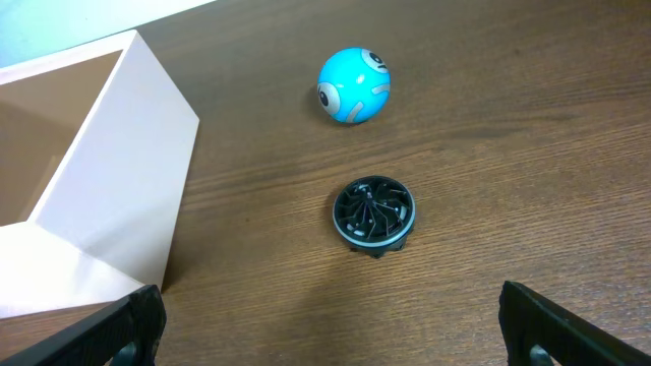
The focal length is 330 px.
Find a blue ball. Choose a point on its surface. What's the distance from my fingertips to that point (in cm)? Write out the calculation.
Where the fingertips would meet: pixel (321, 303), depth ~ 9.5 cm
Blue ball: pixel (353, 85), depth ~ 25.1 cm
Ahead = object depth - fingertip depth = 25.1 - 9.5 = 15.6 cm
Right of the fingertips ~ 2.4 cm
Down from the fingertips ~ -10.8 cm
Total distance = sqrt(ahead**2 + right**2 + down**2) = sqrt(15.6**2 + 2.4**2 + (-10.8)**2) = 19.1 cm
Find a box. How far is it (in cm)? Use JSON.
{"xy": [100, 121], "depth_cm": 22.0}
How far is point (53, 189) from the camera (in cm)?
17.7
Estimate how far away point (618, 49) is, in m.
0.273
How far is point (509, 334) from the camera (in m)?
0.088
